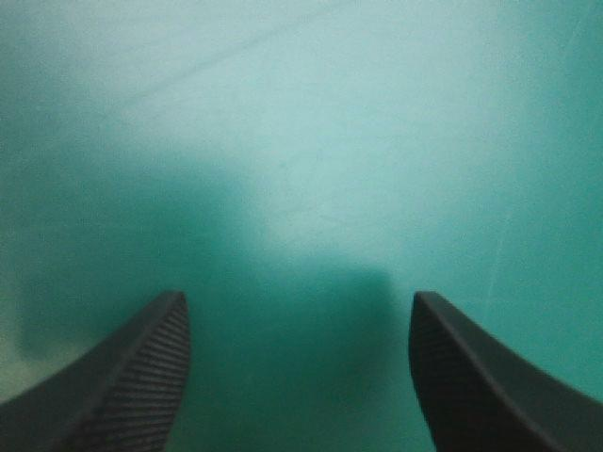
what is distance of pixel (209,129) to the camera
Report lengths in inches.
Estimated at 4.9 in.
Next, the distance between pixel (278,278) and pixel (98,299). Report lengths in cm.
I'd say 4.8 cm.
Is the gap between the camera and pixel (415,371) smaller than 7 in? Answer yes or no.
yes
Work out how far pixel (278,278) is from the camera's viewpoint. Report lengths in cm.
It's about 13.1 cm away.
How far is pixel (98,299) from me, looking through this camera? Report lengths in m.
0.123 m or so.
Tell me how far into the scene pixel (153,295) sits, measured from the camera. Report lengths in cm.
Pixel (153,295) sits about 12.5 cm away.
